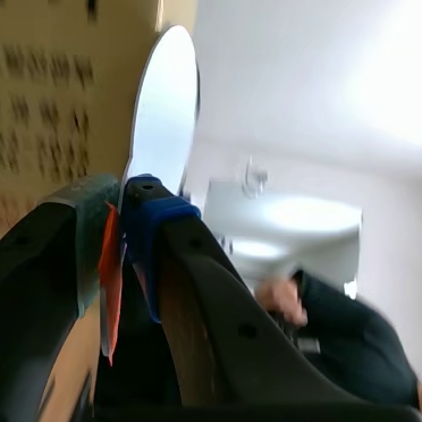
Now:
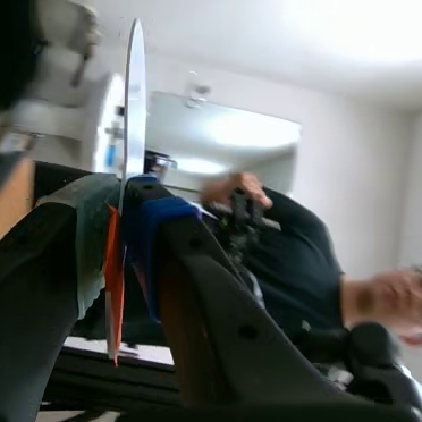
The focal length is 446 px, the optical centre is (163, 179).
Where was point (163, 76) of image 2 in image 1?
[220, 163]
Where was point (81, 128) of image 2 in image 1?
hidden
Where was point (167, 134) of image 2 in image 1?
[224, 218]
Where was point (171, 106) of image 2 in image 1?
[229, 192]
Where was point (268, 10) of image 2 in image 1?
[325, 101]
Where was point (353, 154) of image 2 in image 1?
out of view
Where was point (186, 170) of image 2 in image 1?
[244, 253]
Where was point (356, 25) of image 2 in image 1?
[416, 113]
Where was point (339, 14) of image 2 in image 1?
[397, 103]
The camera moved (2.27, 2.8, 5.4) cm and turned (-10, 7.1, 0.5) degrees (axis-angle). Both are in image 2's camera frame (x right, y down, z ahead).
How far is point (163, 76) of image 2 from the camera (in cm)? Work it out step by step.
Match in image 1: (220, 163)
Lens distortion: small
With the camera's turn undone = (220, 163) rotated by (10, -7.1, -0.5) degrees = (164, 84)
Shift in y = 84 - 76 = 8 px, too small to triangulate
Depth by eye ≈ 248.4 cm
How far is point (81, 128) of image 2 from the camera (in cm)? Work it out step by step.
Match in image 1: hidden, so can't triangulate
Depth by eye ≈ 234.9 cm
